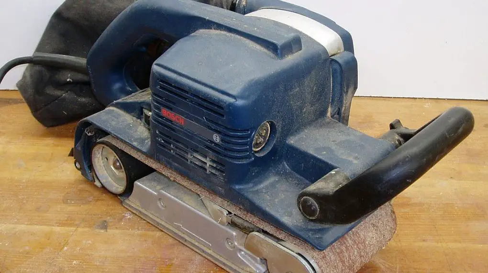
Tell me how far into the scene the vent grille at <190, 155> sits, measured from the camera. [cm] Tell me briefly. Somewhere near 72.7 cm.
